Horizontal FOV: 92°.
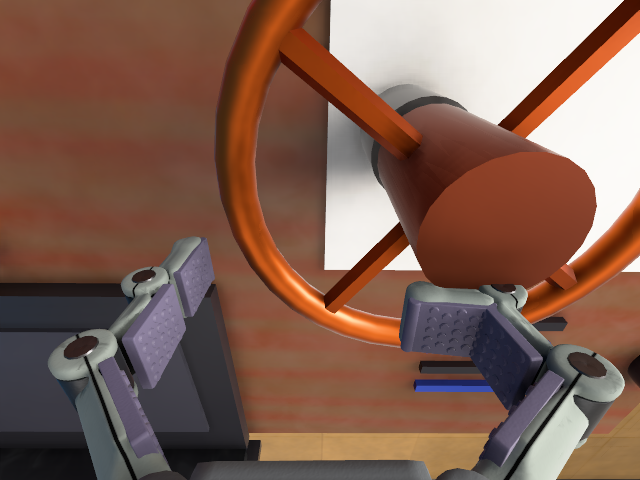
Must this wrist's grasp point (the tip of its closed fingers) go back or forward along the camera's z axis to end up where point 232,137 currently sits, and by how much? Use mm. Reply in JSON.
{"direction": "back", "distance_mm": 30}

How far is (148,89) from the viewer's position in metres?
0.199

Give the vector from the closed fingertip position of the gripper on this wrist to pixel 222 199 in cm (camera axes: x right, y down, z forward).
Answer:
(-3.7, -2.7, -1.5)

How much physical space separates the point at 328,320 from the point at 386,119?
100 millimetres

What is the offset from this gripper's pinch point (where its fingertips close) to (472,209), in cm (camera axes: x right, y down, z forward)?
(4.6, -1.9, -5.0)

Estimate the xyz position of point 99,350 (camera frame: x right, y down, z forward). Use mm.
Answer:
(-58, 29, 81)

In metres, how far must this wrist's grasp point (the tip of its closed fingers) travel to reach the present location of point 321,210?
0.112

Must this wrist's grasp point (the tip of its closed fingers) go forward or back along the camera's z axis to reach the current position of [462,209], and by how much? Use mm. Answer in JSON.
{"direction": "back", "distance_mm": 50}

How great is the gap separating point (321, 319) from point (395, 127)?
0.098m

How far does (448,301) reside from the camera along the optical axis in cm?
9.9

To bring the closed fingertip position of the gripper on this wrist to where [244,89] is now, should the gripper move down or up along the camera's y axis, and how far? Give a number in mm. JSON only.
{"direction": "up", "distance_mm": 60}

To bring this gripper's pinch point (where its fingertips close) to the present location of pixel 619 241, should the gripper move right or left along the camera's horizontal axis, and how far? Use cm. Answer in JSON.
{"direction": "right", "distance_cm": 13.7}

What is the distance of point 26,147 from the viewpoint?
0.219 metres

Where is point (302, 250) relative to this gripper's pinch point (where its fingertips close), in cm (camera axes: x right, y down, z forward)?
(-1.3, -0.1, 12.7)

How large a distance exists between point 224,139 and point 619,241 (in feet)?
0.575

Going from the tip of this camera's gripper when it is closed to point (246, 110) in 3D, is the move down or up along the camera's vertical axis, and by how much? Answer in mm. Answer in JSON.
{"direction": "up", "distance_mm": 55}

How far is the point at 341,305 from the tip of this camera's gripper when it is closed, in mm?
32

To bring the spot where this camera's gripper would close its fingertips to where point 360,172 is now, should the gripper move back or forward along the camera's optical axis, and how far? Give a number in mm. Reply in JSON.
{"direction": "forward", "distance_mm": 87}

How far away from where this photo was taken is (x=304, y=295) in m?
0.153

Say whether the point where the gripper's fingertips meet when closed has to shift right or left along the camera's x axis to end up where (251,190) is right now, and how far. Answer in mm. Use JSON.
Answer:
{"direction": "left", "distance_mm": 26}
